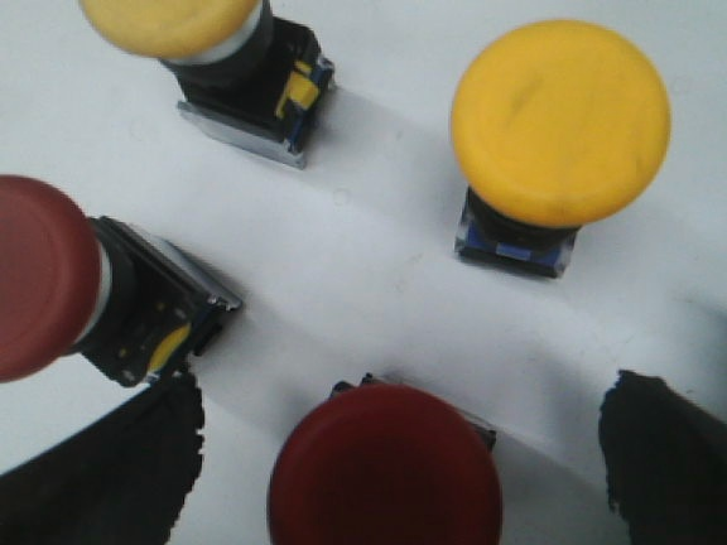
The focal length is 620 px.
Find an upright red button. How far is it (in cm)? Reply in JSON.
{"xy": [385, 493], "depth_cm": 9.9}
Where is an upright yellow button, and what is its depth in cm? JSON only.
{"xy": [561, 119], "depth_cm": 10.7}
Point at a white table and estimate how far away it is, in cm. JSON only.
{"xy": [380, 278], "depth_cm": 18.2}
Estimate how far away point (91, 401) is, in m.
0.183
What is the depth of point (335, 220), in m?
0.185
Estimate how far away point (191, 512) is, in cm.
17.6
